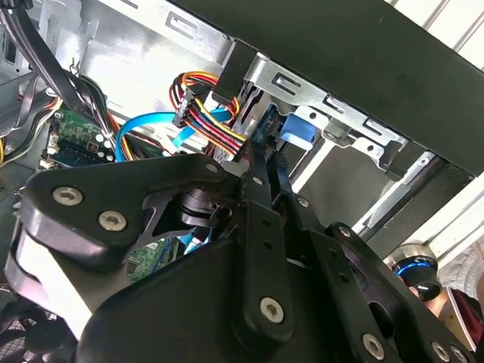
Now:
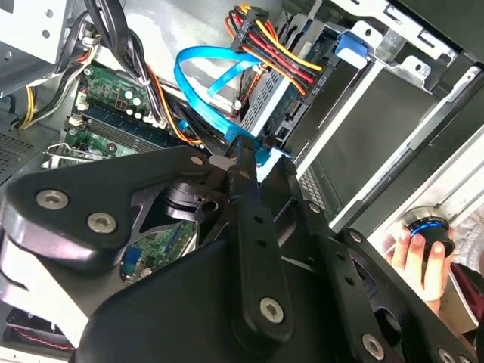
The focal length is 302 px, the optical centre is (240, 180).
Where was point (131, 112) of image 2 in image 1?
[102, 154]
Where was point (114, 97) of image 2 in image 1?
[86, 139]
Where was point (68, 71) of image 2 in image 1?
[38, 114]
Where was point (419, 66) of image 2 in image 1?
[371, 146]
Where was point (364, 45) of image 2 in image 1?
[311, 125]
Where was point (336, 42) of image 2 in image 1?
[282, 122]
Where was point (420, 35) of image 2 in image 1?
[365, 124]
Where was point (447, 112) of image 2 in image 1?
[404, 192]
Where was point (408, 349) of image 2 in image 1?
on the gripper
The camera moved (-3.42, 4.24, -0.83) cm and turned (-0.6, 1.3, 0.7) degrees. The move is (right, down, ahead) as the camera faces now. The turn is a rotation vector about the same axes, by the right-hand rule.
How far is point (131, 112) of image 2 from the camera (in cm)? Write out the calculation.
Match in image 1: (102, 154)
Lens distortion: small
With the camera's turn undone = (102, 154) rotated by (0.6, -1.3, -0.7) degrees = (93, 152)
Parallax in y = 152 − 112 = 40 px
Pixels from centre = 152 − 180 = -28 px
Depth = (focal length × move down − pixels from centre × move ahead) / parallax = (302 × 4.24 − (-28) × (-0.83)) / 40 = (1280.48 − 23.24) / 40 = 1257.24 / 40 = 31.4 cm
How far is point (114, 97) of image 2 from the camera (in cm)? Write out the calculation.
Match in image 1: (86, 139)
Lens distortion: small
With the camera's turn undone = (86, 139) rotated by (0.6, -1.3, -0.7) degrees = (77, 137)
Parallax in y = 137 − 97 = 40 px
Pixels from centre = 137 − 180 = -43 px
Depth = (focal length × move down − pixels from centre × move ahead) / parallax = (302 × 4.24 − (-43) × (-0.83)) / 40 = (1280.48 − 35.69) / 40 = 1244.79 / 40 = 31.1 cm
